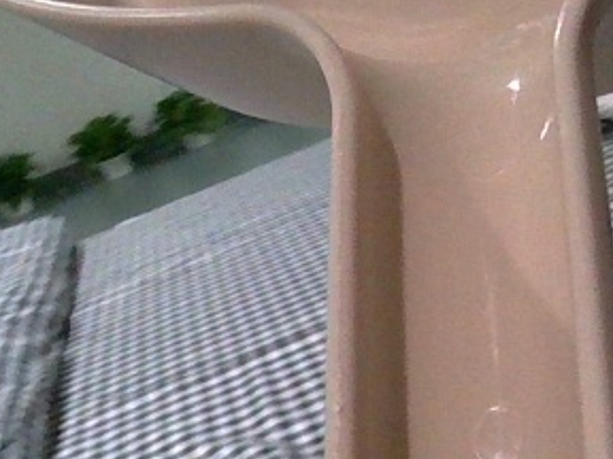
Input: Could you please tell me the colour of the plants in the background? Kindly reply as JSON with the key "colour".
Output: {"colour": "green"}
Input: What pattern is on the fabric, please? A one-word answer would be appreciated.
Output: Checked
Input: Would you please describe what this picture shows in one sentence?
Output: A glossy beige object with raised, curved edges fills much of the view, with checked fabric and some green potted plants behind it.
Input: How much depth separates the surface at (428, 434) from the surface at (303, 326)? Roughly is fine.
Output: 0.82m.
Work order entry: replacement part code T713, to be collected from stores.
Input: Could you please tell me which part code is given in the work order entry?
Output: Part code T713
